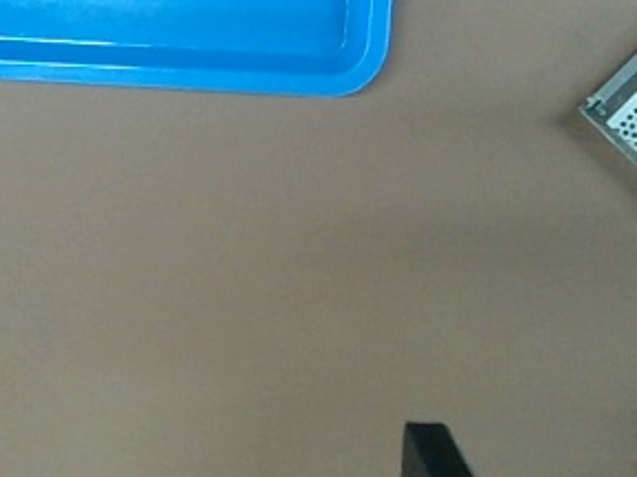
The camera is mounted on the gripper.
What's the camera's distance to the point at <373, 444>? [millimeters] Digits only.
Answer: 675
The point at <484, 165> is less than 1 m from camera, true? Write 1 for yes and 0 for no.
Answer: 1
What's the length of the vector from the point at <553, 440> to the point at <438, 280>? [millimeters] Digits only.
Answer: 153
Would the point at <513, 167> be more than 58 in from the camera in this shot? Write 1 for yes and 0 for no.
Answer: 0
